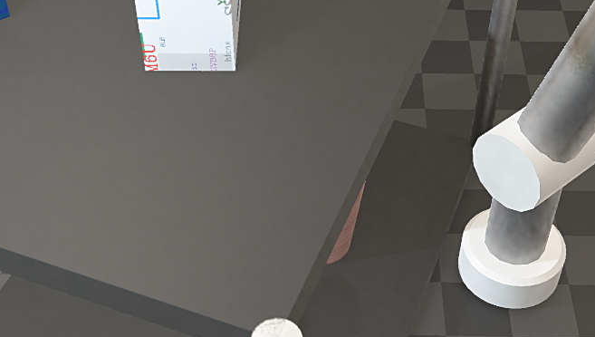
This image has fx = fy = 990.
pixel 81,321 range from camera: 69.6 cm
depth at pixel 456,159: 80.4 cm
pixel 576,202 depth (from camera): 79.3 cm
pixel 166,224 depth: 36.0 cm
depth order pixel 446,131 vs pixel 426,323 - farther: pixel 446,131
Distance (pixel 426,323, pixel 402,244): 6.5 cm
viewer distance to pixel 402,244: 74.3 cm
